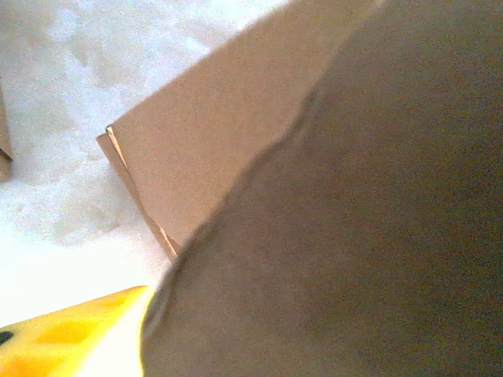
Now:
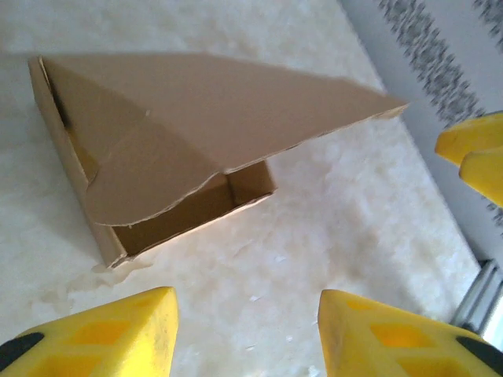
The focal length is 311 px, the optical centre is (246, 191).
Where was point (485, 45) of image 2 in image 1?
out of view
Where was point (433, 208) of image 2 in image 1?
out of view
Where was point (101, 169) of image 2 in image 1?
moved
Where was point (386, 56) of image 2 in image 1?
out of view
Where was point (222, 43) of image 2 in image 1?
out of view
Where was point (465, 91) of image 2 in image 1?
out of view
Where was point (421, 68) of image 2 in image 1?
out of view
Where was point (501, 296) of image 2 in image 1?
out of view
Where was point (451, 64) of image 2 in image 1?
out of view
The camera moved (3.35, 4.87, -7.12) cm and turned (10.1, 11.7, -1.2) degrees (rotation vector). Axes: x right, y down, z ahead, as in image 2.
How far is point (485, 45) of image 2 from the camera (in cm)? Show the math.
Match in image 1: out of view, so can't triangulate
Estimated depth ≈ 55.1 cm
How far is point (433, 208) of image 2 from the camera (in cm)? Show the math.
Match in image 1: out of view, so can't triangulate
Estimated depth ≈ 56.3 cm
